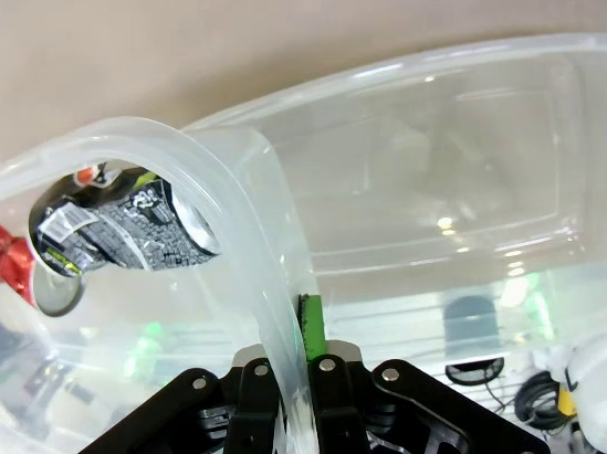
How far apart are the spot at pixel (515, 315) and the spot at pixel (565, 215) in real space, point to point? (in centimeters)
11.8 centimeters
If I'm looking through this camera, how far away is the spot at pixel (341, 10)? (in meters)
0.259 meters
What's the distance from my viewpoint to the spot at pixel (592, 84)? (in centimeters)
23.8 centimeters
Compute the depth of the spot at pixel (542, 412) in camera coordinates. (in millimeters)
589 millimeters
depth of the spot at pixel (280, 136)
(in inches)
12.6 inches
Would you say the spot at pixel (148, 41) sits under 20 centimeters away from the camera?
no
